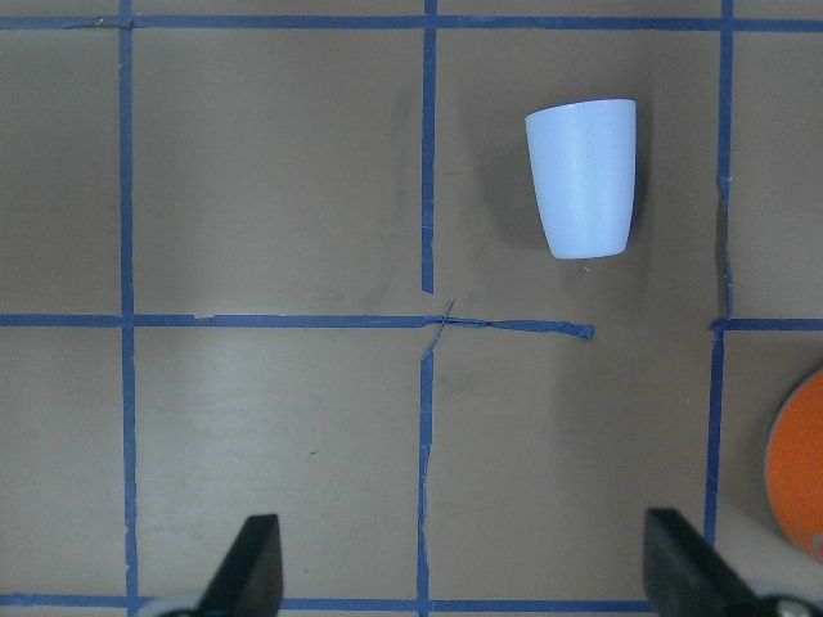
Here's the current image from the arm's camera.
For the cup near (581, 142), what's the left/right correction for the gripper? Roughly is fine. Right by 10 cm
How far back from the lens is the cup near (581, 142)? Roughly is fine. 41 cm
Is it an upward or downward move in the gripper's image to point at the cup near (581, 142)? Up
